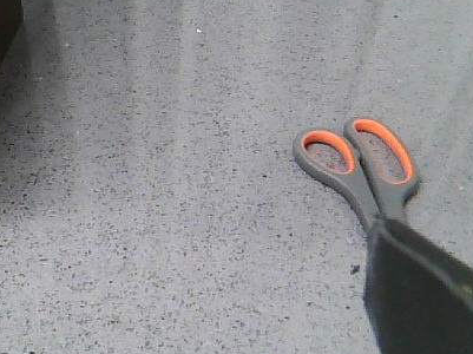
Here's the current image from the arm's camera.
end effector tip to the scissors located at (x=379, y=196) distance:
28.0 cm
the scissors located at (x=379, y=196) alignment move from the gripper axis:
13.4 cm right, then 10.9 cm down
